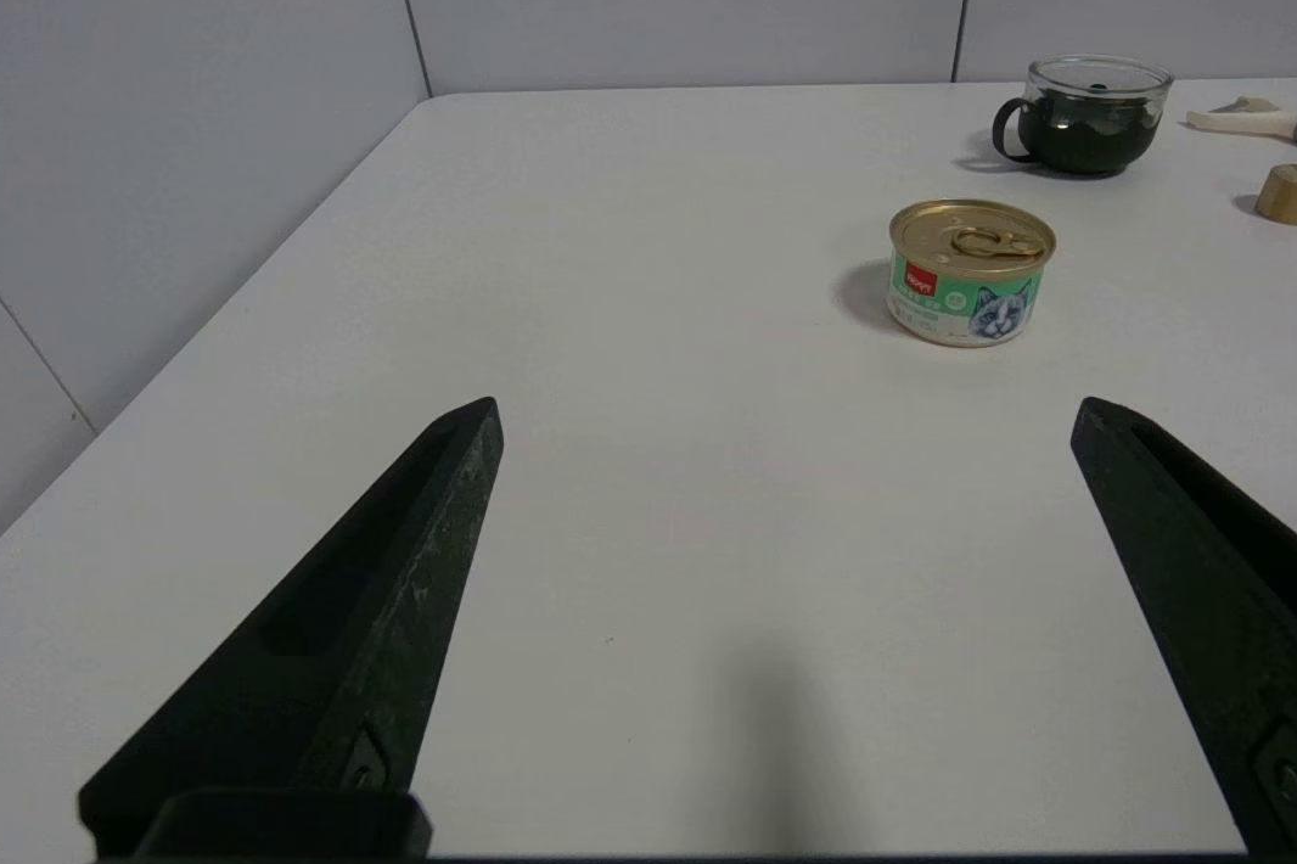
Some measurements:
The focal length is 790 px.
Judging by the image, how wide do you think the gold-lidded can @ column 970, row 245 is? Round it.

0.06 meters.

